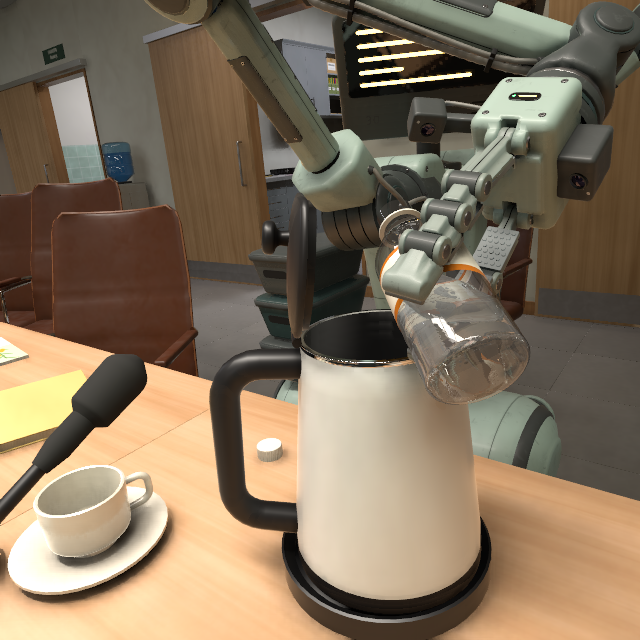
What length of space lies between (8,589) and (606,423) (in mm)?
2103

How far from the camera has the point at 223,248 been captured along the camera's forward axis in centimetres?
479.0

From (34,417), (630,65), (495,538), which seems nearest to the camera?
(495,538)

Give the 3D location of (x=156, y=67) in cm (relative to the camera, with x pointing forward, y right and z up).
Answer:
(461.5, -147.1, 227.1)

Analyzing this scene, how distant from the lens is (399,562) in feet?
1.200

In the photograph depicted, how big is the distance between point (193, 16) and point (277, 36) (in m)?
6.315

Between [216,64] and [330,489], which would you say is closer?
[330,489]

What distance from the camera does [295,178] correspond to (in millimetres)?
633

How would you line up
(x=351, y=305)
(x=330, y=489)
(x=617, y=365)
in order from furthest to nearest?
(x=617, y=365)
(x=351, y=305)
(x=330, y=489)

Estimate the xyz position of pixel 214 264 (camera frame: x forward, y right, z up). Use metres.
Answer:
(4.931, -1.014, 0.533)

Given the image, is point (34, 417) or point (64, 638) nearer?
point (64, 638)

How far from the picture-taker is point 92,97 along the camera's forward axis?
212.64 inches

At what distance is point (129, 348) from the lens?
168.1 centimetres

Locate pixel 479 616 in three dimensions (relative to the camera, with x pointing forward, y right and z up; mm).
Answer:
(392, 122, -226)

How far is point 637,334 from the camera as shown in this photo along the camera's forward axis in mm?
2854

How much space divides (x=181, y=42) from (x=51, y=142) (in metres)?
2.757

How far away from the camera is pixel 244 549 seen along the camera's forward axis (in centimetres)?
48.0

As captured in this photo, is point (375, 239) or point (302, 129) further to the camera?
point (375, 239)

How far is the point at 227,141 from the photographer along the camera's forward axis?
4.366 m

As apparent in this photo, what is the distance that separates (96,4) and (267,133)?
2062 mm

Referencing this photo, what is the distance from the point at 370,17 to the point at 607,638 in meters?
0.490

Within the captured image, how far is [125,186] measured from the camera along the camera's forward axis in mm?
5088

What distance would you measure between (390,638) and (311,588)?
0.232 feet
